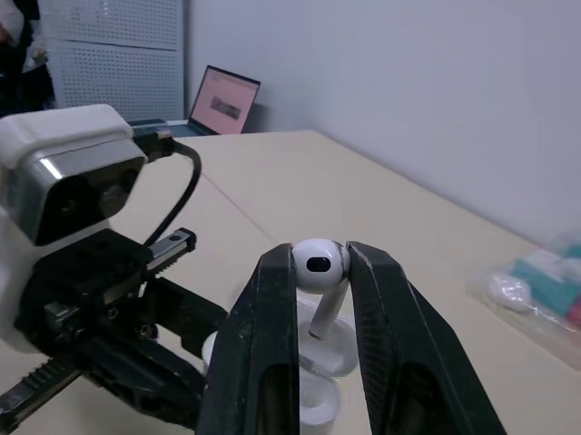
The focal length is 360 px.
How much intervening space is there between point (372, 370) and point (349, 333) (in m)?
0.04

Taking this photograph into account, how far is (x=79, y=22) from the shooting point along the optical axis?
1158 mm

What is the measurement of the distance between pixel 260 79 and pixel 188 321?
100.7 centimetres

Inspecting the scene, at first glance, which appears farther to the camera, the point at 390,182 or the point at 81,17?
the point at 81,17

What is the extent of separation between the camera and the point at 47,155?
11.4 centimetres

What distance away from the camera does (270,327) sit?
6.5 centimetres

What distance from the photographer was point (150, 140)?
0.530 feet

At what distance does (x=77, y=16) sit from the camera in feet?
3.77

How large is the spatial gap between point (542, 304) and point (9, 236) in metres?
0.49

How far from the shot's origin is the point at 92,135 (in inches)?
4.99

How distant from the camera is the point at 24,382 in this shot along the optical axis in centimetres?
12.7

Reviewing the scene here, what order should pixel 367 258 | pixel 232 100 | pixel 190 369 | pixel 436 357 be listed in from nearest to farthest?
pixel 436 357, pixel 367 258, pixel 190 369, pixel 232 100

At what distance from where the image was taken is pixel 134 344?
0.13m

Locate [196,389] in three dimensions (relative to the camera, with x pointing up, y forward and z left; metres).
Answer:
(-0.057, 0.119, 0.032)

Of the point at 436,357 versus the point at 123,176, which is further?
the point at 123,176

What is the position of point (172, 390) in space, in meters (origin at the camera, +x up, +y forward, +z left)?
(-0.057, 0.118, 0.040)

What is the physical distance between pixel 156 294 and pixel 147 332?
0.02 m

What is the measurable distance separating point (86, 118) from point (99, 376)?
3.71 inches

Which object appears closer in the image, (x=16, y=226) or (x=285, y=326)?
(x=285, y=326)

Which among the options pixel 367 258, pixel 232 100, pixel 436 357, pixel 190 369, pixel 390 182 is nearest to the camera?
pixel 436 357

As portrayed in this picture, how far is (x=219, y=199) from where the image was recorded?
20.84 inches

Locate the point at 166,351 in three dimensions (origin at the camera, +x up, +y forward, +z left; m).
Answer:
(-0.049, 0.132, 0.047)

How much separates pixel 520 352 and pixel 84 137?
16.55 inches
